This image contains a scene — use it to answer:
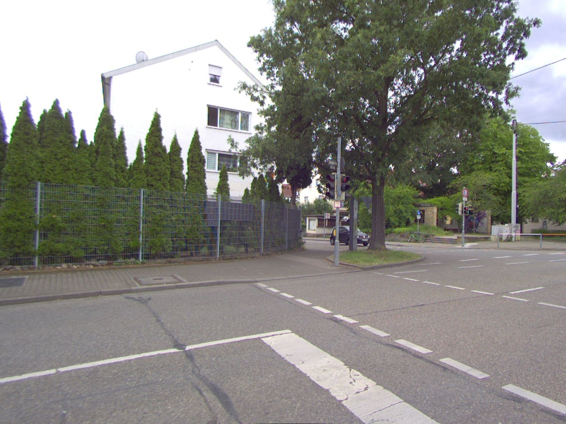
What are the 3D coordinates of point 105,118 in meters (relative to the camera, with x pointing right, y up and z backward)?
(-5.05, 2.56, -10.10)

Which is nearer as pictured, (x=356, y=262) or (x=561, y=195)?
(x=356, y=262)

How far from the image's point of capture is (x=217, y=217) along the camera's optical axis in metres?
11.8

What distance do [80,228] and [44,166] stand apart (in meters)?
1.75

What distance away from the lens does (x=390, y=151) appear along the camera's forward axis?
1648 centimetres

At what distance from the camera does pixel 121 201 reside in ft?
33.4

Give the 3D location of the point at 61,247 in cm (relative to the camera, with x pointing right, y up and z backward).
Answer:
(-577, -89, -930)

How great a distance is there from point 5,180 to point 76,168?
5.04ft

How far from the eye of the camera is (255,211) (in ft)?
46.0

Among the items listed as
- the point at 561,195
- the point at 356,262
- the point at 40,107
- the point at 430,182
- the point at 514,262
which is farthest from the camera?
the point at 430,182

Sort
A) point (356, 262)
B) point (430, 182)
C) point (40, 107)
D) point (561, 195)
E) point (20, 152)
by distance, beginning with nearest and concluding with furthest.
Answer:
1. point (20, 152)
2. point (40, 107)
3. point (356, 262)
4. point (561, 195)
5. point (430, 182)

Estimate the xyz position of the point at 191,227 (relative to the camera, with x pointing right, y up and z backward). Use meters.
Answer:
(-2.92, -0.49, -11.29)

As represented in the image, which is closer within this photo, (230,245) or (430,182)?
(230,245)

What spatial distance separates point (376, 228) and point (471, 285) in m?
7.45

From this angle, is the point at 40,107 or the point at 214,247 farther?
the point at 214,247

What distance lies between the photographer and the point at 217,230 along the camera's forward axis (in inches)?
465

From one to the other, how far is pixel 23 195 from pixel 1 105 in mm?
2418

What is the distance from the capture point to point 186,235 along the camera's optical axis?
11334 millimetres

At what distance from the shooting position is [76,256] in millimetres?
9746

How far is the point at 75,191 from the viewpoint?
948 centimetres

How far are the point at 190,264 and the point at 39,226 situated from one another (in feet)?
12.6

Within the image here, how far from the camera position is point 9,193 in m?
8.70

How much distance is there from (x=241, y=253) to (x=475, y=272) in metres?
7.81
